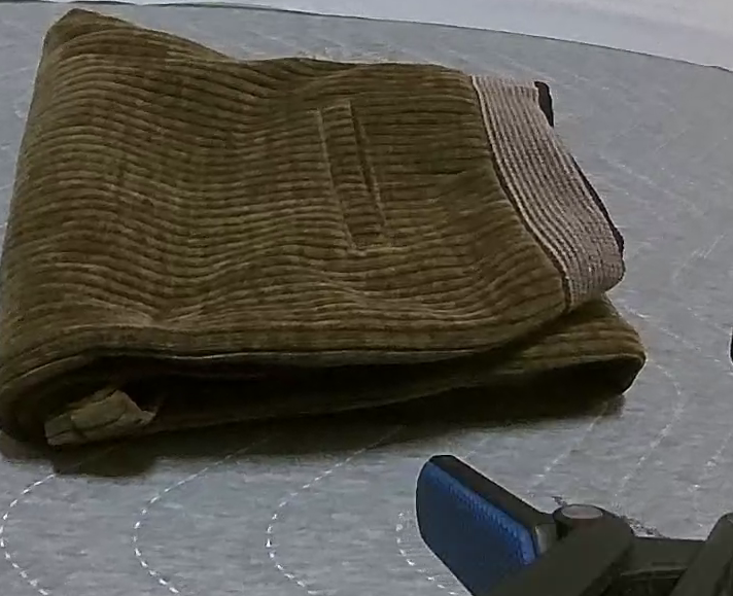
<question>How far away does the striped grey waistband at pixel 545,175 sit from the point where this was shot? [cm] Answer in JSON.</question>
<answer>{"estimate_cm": 37.1}</answer>
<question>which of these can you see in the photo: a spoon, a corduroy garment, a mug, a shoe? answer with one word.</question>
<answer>corduroy</answer>
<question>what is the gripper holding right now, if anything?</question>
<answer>nothing, it's empty</answer>
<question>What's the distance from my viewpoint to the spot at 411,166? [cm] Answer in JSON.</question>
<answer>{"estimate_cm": 37.4}</answer>
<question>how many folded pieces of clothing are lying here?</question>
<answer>there's just one.</answer>
